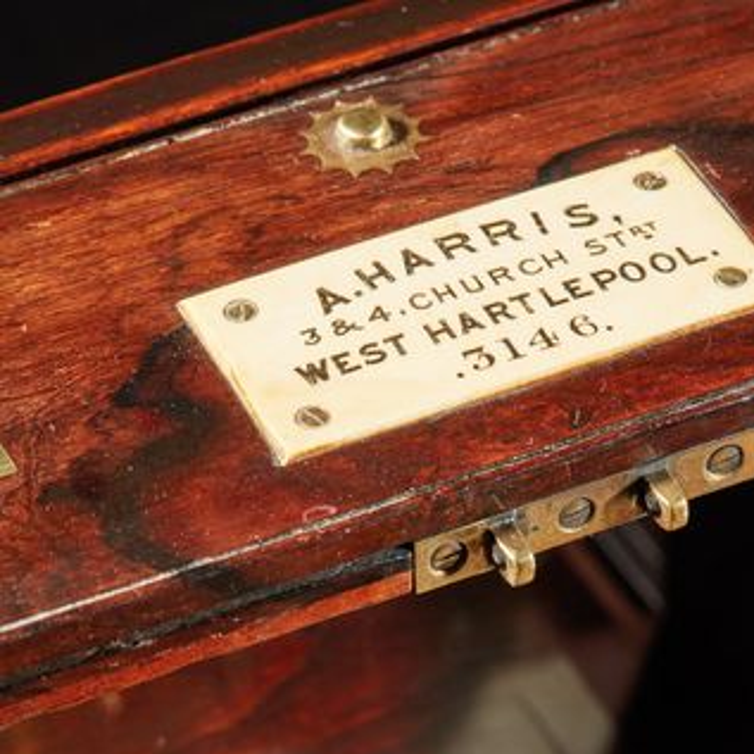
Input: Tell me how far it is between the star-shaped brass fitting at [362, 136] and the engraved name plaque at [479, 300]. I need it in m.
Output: I'd say 0.031 m.
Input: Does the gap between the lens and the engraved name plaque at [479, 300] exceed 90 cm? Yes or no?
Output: No.
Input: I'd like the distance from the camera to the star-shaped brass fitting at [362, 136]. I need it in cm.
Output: Somewhere near 49.6 cm.
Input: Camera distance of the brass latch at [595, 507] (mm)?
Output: About 473 mm from the camera.
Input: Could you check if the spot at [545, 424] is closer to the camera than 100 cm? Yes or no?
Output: Yes.
